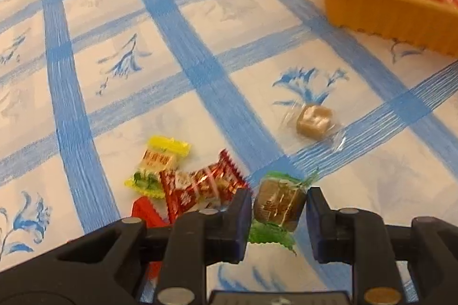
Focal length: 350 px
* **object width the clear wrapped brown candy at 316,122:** 0.03 m
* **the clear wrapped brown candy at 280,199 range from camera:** 0.14 m
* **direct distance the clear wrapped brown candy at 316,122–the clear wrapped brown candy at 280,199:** 0.11 m
